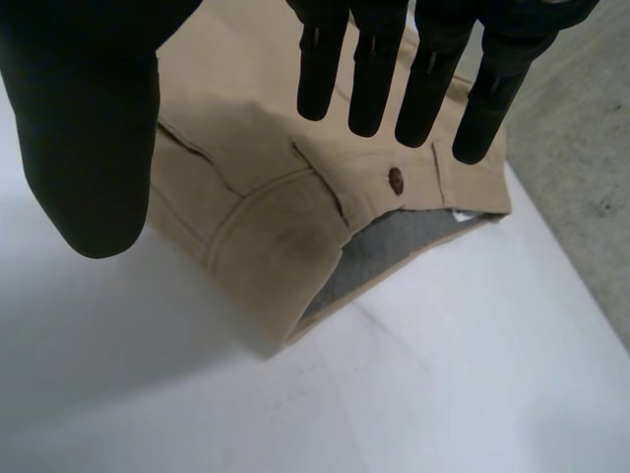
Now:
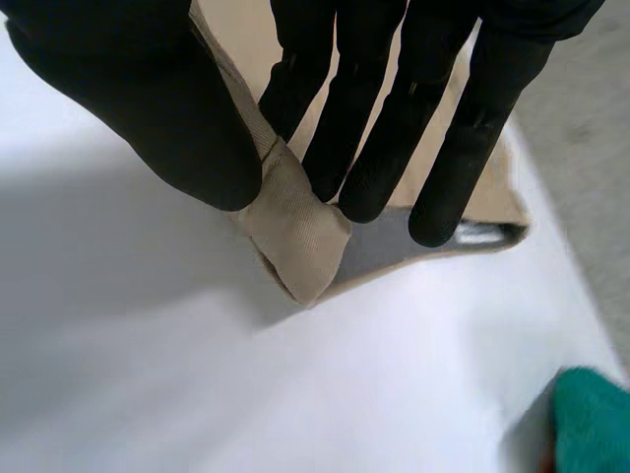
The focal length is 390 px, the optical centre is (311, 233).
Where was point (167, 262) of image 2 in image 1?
[234, 332]
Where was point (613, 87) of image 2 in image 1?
out of view
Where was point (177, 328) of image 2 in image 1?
[244, 408]
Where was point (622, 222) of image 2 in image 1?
out of view
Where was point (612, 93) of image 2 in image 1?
out of view
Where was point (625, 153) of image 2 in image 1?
out of view
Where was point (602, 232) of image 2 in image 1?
out of view
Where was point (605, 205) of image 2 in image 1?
out of view
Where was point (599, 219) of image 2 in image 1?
out of view
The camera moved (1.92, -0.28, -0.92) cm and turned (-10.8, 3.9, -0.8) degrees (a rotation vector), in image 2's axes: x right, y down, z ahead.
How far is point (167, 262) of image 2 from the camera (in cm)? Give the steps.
Match in image 1: (234, 332)
Lens distortion: small
Corrected for the turn = (234, 332) rotated by (10.8, -3.9, 0.8) degrees = (208, 256)
Disparity in x = 208 - 167 = 41 px
Pixels from centre = 208 - 311 = -103 px
Depth = (focal length · move right - pixels from centre · move ahead) / disparity = (390 · 1.92 - (-103) · (-0.92)) / 41 = (748.8 - 94.76) / 41 = 654.04 / 41 = 16.0 cm
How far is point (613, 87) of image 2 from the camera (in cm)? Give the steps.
Match in image 1: out of view, so can't triangulate
Depth ≈ 47.7 cm
